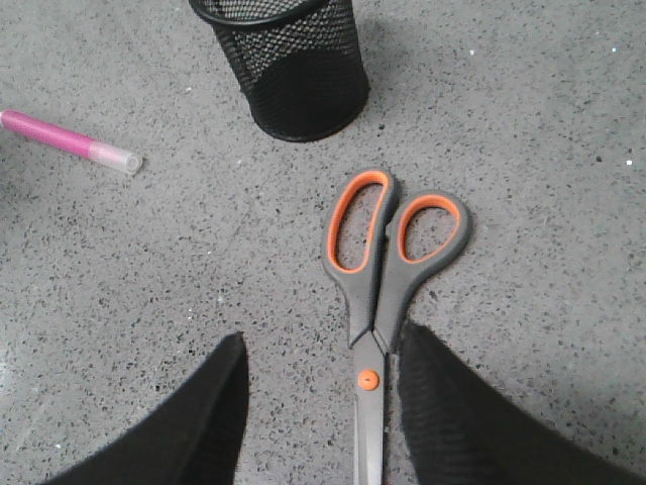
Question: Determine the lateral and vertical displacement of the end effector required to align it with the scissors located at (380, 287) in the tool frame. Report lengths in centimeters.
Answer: The gripper should go 2.9 centimeters to the right and 4.7 centimeters down.

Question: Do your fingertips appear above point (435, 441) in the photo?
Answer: Yes.

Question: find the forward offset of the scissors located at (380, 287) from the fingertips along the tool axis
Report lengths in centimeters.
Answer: Roughly 13.4 centimeters ahead of the tips.

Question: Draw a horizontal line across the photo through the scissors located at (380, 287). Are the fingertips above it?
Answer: No.

